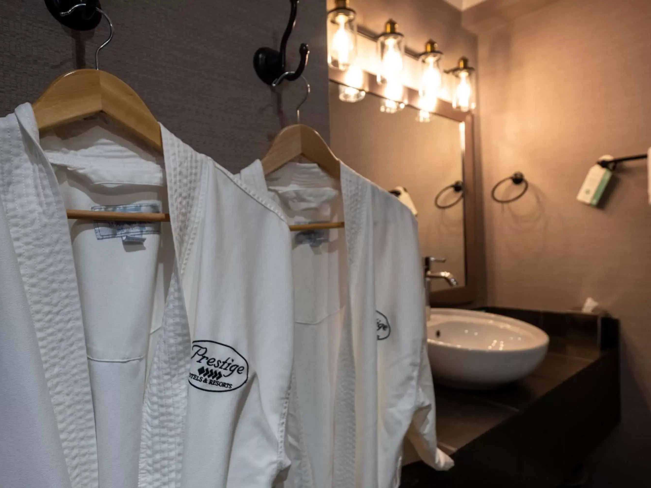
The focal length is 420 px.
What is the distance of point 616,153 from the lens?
1.70 m

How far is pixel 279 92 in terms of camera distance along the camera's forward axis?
2.98ft

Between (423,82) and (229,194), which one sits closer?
(229,194)

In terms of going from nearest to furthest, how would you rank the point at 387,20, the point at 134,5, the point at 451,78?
1. the point at 134,5
2. the point at 387,20
3. the point at 451,78

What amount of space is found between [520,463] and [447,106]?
1.45m

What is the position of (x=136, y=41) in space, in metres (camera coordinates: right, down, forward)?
(-0.31, -0.34, 0.71)

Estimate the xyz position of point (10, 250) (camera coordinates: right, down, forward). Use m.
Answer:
(-0.33, 0.01, 0.45)

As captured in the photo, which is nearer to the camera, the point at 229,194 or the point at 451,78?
the point at 229,194

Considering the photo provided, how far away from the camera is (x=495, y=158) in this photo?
206 cm

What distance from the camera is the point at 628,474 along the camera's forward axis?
5.64ft

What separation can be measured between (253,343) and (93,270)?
9.3 inches

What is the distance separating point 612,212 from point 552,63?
71 cm

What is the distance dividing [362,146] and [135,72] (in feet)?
3.08

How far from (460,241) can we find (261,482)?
159 cm

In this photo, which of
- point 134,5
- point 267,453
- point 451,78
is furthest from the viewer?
point 451,78

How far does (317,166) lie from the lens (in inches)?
32.0

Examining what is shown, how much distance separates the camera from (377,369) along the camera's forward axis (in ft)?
2.62

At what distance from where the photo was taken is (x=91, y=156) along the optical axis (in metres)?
0.58

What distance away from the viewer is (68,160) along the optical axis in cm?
55

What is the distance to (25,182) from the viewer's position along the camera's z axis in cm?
48

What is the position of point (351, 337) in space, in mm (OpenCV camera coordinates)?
(47, 166, 750)

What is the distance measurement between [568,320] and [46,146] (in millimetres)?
1890

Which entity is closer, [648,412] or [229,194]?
[229,194]
